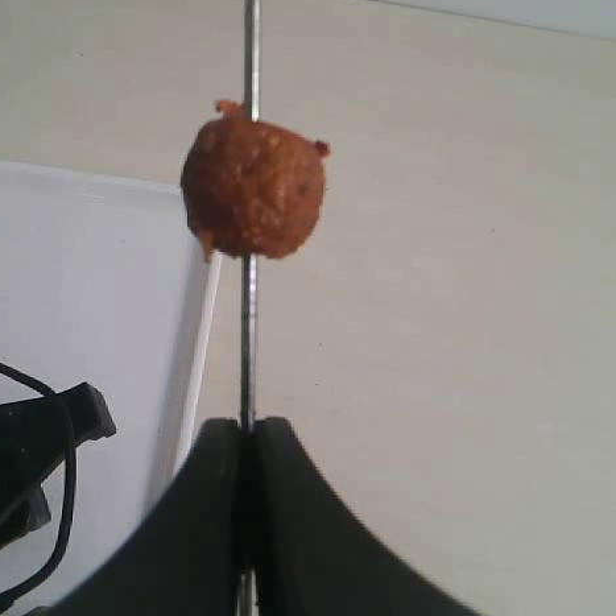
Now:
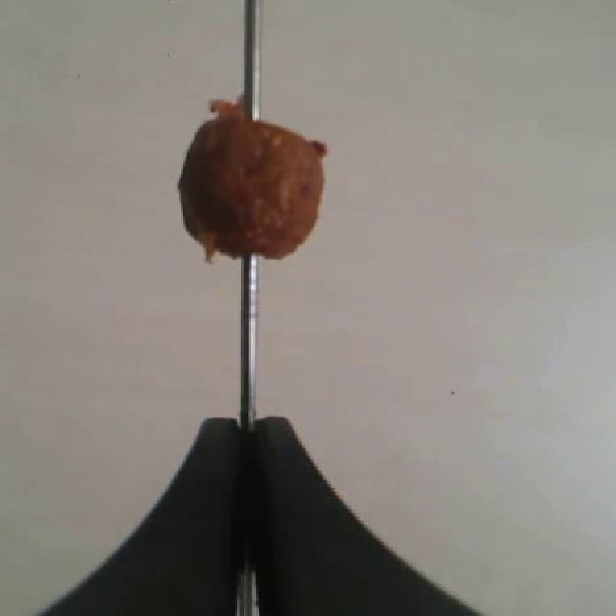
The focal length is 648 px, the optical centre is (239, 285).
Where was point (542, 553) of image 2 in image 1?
out of view
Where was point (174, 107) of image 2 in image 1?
[322, 420]
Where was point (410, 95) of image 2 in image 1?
[516, 425]
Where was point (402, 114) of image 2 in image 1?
[510, 440]
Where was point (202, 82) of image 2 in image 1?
[345, 402]
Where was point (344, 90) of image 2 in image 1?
[460, 416]
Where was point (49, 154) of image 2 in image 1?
hidden
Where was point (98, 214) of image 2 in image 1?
hidden
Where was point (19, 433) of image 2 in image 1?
out of view
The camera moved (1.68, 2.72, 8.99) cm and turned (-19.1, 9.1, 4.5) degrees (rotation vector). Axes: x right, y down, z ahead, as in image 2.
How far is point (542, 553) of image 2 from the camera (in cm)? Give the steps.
Match in image 1: out of view, so can't triangulate
Depth ≈ 29.2 cm
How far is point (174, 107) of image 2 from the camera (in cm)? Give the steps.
Match in image 1: (322, 420)
Lens distortion: small
Corrected for the turn = (322, 420) rotated by (19.1, -9.1, -4.5) degrees = (219, 198)
Disparity in y = 198 - 107 = 91 px
Pixels from centre = 198 - 285 = -87 px
Depth = (focal length * move down - pixels from centre * move ahead) / disparity = (648 * 2.72 - (-87) * 8.99) / 91 = (1762.56 - (-782.13)) / 91 = 2544.69 / 91 = 28.0 cm
